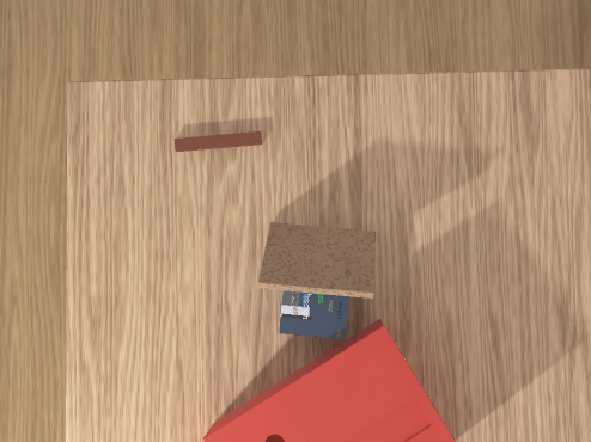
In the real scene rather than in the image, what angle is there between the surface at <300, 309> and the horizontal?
Roughly 0 degrees.

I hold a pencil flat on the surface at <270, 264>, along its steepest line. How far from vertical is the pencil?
Roughly 44 degrees.

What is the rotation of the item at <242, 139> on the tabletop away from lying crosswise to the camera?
Roughly 5 degrees.

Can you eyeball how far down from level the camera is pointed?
Roughly 86 degrees.

